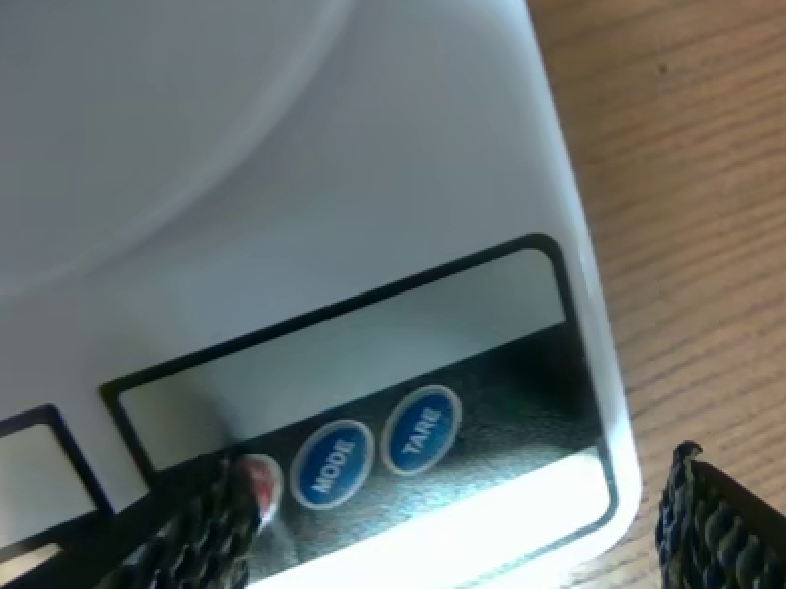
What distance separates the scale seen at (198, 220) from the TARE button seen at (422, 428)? 4.5 cm
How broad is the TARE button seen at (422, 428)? 1.5 cm
